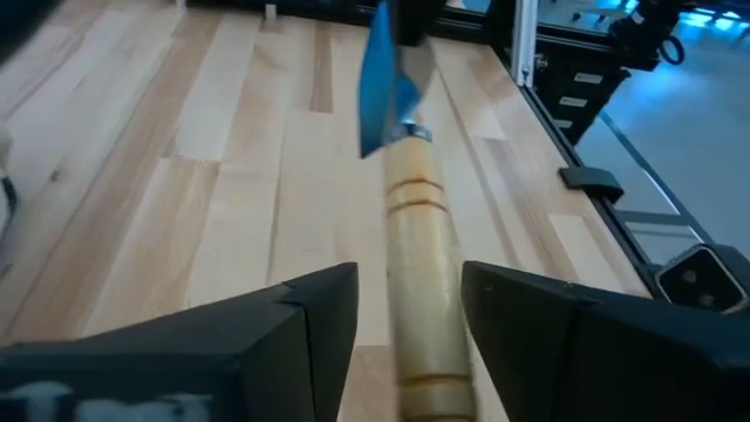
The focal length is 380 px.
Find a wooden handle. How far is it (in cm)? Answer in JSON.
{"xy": [434, 368], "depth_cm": 8.0}
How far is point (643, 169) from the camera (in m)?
2.001
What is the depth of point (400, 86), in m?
0.121
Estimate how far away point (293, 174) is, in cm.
29.6
